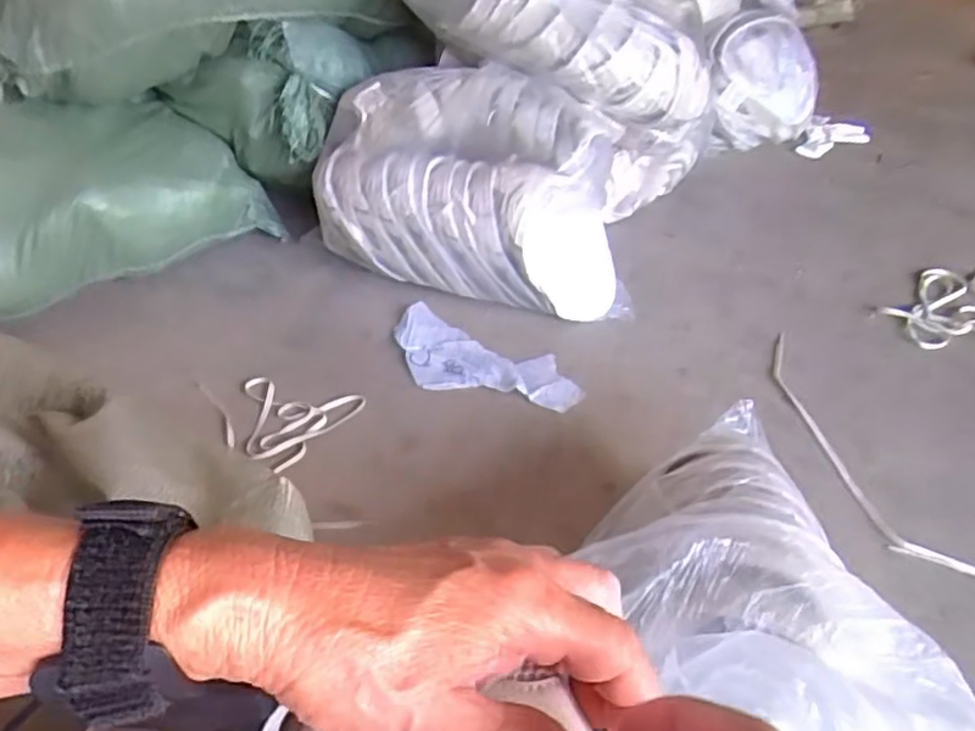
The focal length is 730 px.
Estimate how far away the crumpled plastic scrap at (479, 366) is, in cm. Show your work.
Edge pixels: (393, 329), (577, 403)
Physical size ≈ 27.2 cm
Apparent size = √((577 − 393)² + (403 − 329)²) = 198 px
Distance from the camera = focal length × physical size ÷ apparent size = 730 × 27.2 ÷ 198 = 100.3 cm
